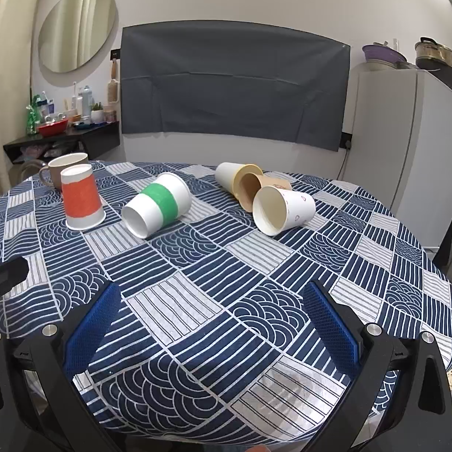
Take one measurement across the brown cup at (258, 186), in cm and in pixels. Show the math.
Physical size ≈ 8.3 cm
Edge pixels: (237, 198), (276, 177)
Apparent size = √((276 - 237)² + (198 - 177)²) = 44 px
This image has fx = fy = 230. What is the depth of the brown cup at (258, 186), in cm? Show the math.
Depth = focal length · physical size / apparent size = 230 · 8.3 / 44 = 43.4 cm
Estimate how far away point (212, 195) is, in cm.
45.6
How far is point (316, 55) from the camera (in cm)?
79.5
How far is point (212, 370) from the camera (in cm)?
15.8
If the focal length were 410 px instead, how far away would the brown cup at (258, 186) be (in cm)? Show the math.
Depth = focal length · physical size / apparent size = 410 · 8.3 / 44 = 77.3 cm
